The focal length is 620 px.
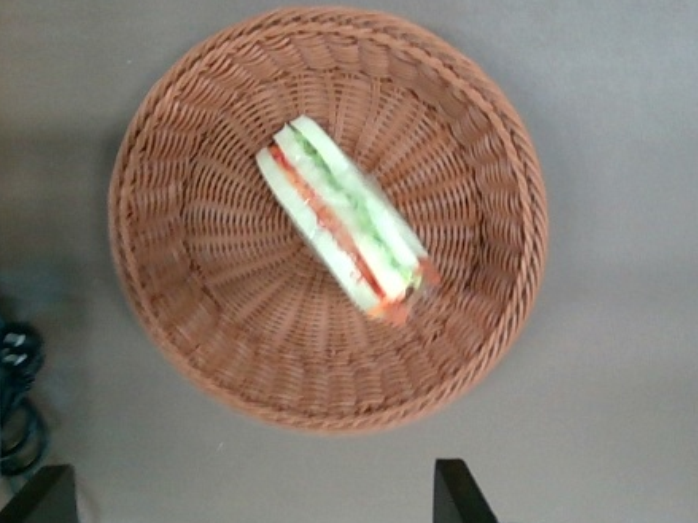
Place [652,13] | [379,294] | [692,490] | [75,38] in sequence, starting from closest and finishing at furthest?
[379,294] < [652,13] < [75,38] < [692,490]

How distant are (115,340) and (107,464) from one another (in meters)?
0.12

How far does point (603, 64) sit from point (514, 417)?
0.906ft

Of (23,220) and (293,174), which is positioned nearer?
(293,174)

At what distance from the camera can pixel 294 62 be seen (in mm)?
409

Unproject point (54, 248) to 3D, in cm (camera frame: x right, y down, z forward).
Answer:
(-23.2, -1.0, 48.3)

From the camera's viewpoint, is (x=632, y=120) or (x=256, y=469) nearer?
(x=632, y=120)

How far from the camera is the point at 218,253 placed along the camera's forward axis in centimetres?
46.3

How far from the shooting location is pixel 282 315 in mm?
475

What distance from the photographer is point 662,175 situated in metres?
0.44

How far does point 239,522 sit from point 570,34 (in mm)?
478

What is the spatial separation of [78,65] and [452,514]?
0.42m

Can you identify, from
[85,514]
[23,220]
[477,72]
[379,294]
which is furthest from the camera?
[85,514]

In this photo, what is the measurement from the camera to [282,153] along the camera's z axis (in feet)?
1.32

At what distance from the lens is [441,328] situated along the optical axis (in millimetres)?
460

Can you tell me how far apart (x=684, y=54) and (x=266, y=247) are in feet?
1.04

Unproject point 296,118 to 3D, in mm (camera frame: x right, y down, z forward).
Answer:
(-36, -99, 425)

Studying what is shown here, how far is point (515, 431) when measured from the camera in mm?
504

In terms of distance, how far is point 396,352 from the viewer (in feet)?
1.55

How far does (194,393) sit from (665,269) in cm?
38.2

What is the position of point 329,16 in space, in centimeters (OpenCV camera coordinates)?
(-1.1, -14.7, 36.9)

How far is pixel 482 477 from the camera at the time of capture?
520 millimetres

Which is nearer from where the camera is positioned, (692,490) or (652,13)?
(652,13)
